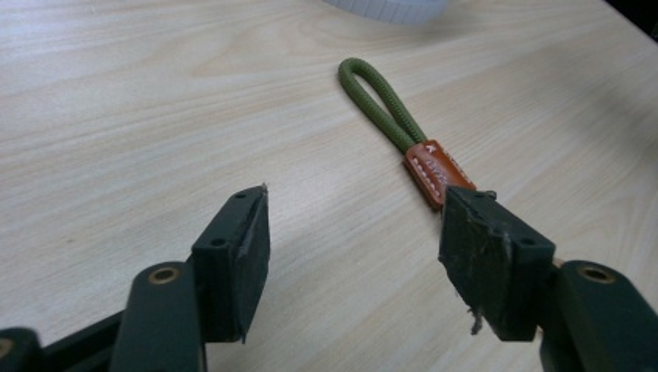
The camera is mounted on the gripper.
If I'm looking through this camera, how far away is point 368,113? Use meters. It's roughly 0.182 m from the lens.
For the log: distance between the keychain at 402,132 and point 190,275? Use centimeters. My estimate is 13.7 cm.
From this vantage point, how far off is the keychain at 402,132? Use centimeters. Maybe 17.7 cm.
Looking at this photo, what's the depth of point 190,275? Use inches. About 2.6 in from the camera.
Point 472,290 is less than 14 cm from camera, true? Yes.
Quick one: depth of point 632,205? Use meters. About 0.218 m from the camera.
